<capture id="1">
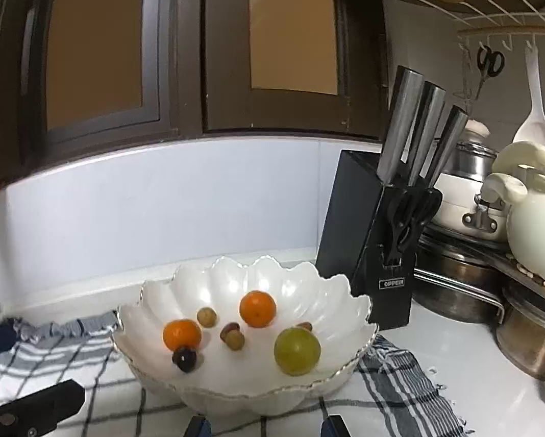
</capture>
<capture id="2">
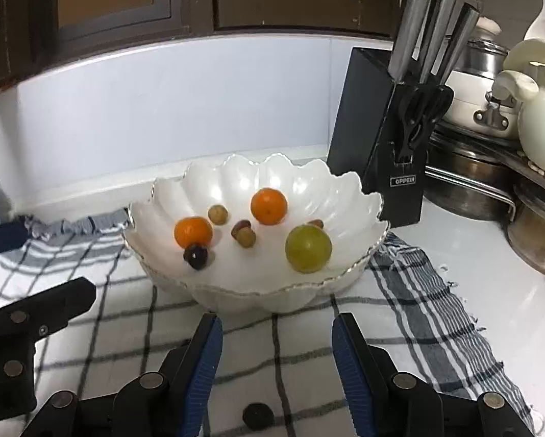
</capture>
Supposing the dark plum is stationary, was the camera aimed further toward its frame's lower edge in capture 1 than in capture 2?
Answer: no
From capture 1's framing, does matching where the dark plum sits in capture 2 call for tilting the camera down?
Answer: yes
